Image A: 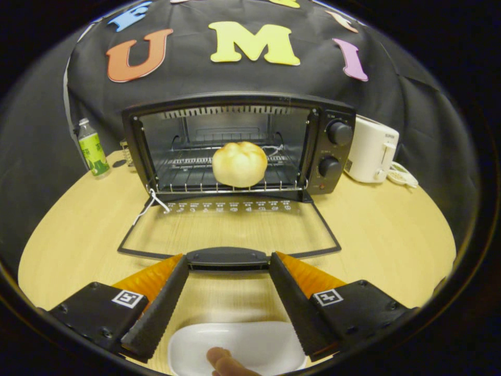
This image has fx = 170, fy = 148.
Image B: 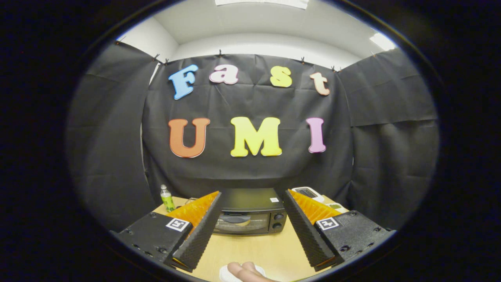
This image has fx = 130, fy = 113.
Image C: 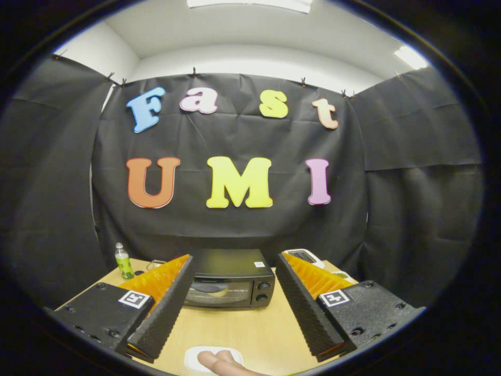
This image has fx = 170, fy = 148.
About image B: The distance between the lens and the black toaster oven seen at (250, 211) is 391 mm.
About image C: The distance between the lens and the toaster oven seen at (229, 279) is 403 mm.
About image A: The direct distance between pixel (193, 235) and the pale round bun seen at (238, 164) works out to 129 mm.
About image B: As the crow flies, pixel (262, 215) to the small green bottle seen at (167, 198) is 489 mm.
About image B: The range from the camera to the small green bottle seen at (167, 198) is 499 mm.
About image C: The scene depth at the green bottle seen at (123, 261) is 476 mm.
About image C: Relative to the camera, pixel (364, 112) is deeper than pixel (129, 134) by 157 mm.
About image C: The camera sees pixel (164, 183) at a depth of 814 mm.
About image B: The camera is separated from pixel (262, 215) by 394 mm.
